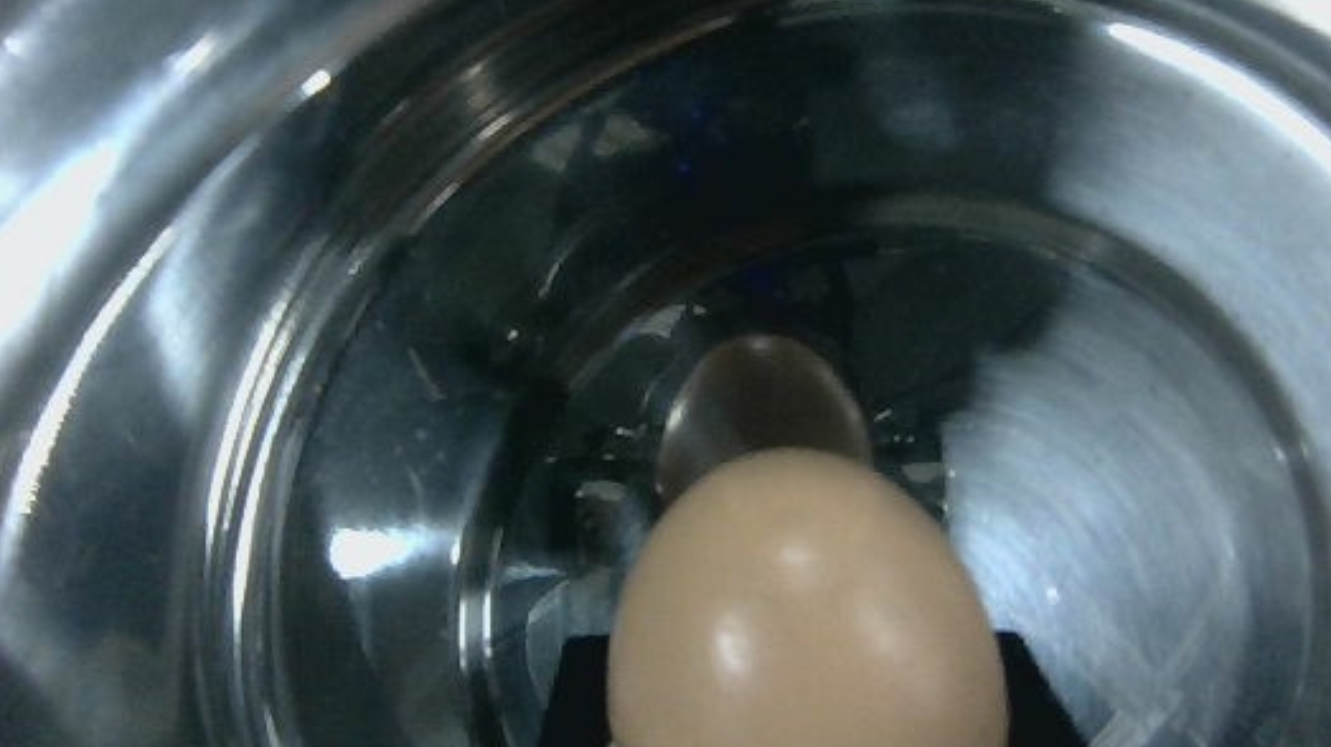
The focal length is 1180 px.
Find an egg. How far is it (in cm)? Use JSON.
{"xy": [806, 692], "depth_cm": 12.2}
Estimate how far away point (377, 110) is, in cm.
21.1
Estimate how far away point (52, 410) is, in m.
0.20
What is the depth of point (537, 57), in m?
0.22
